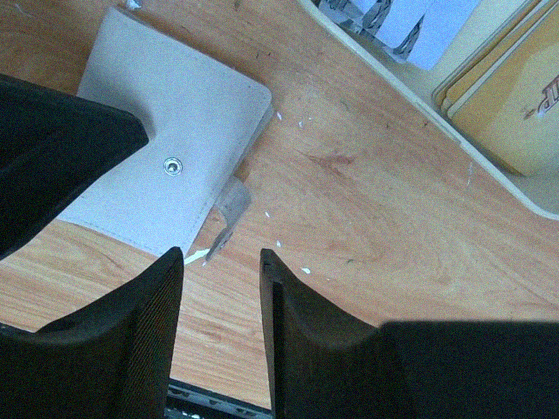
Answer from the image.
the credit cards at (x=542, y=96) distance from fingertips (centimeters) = 15.2
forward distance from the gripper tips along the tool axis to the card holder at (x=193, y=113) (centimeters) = 5.5
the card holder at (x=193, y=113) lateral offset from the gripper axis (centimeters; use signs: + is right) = -1.3
